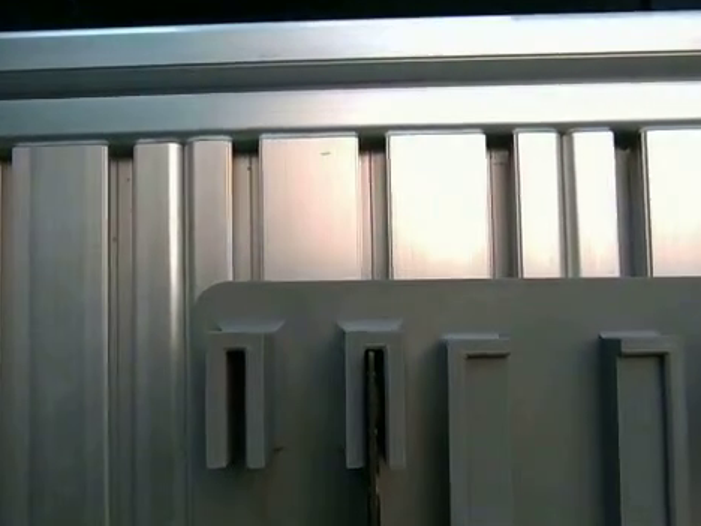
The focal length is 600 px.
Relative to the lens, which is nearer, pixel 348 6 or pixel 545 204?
pixel 545 204

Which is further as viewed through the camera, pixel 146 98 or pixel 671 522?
pixel 146 98

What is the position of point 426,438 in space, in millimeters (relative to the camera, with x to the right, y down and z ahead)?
(22, 52, 173)

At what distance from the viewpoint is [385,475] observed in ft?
0.56

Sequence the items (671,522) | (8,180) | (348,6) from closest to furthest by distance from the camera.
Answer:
1. (671,522)
2. (8,180)
3. (348,6)

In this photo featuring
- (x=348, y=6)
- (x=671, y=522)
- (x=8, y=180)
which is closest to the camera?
(x=671, y=522)

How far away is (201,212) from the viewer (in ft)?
0.60

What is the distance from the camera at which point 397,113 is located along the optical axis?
0.619 ft

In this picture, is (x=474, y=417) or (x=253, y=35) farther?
(x=253, y=35)

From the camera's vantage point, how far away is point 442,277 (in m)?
0.18

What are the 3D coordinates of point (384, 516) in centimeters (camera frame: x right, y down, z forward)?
(1.0, 7.5, 17.1)

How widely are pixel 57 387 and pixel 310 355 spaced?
0.261ft

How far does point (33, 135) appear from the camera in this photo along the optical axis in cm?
18.3

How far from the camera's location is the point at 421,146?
7.42 inches

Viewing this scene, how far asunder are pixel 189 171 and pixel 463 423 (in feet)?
0.37

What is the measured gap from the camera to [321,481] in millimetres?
172

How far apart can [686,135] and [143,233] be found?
0.565ft

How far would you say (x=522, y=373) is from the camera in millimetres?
176

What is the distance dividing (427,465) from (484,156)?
0.10 meters

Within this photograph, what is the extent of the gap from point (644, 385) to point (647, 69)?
0.326 ft

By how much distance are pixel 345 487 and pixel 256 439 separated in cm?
3.8

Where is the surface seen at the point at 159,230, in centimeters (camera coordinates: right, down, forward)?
(-5.9, -1.0, 18.3)

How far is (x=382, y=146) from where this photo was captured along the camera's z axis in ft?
0.63
